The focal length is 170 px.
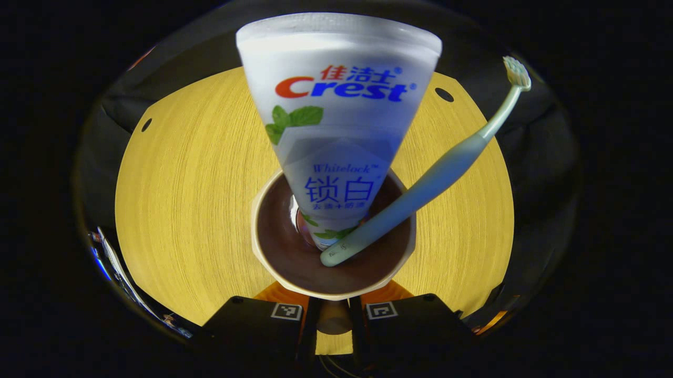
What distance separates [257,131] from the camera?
323mm

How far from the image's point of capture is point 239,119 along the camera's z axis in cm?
33.2

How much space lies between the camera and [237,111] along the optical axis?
0.337 m

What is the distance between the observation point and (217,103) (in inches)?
13.31

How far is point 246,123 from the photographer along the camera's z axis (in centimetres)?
32.9

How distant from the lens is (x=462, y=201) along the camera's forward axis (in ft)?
1.015

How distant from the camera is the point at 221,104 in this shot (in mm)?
339

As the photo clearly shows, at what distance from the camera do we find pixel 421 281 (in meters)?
0.272
